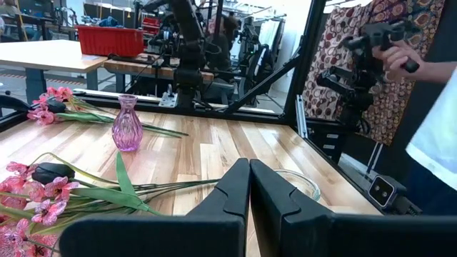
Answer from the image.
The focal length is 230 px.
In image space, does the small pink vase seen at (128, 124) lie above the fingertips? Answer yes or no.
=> yes
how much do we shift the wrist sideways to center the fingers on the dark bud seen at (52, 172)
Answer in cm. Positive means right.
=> -24.6
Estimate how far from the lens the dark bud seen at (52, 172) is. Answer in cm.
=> 30.3
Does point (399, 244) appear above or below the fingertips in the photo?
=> below
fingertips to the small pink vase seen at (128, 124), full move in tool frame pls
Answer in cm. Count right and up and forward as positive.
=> [-21.7, -9.2, 34.4]
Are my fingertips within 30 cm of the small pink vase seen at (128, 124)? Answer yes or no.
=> no
